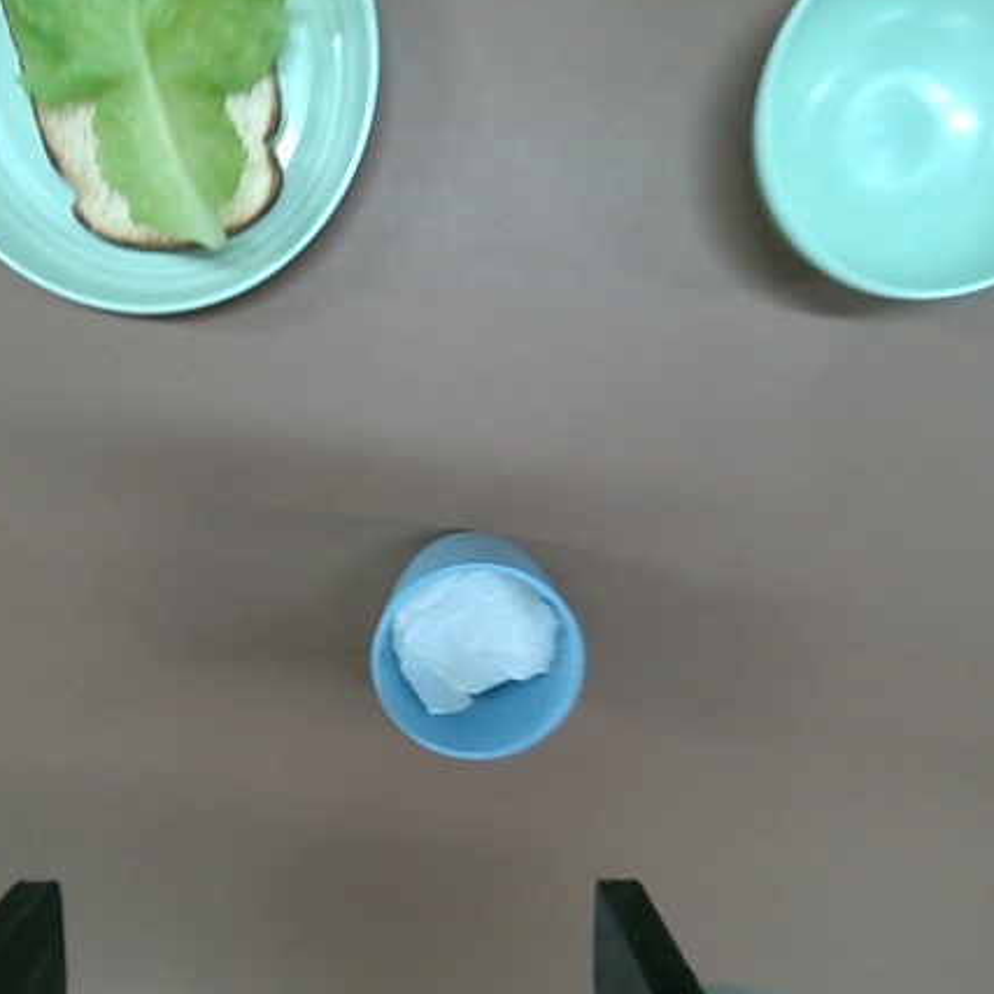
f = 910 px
Which way along the left-right axis of the frame is the green bowl located at (941, 131) from the hand? Answer in JSON.
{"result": "right"}
To come in line with the gripper, should the grey-blue cup located at (480, 650) be moved right or left in this photo? Answer in JSON.
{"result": "left"}
In image coordinates, must the green bowl located at (941, 131) move up or down to reach the grey-blue cup located at (480, 650)? Answer in JSON.
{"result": "down"}
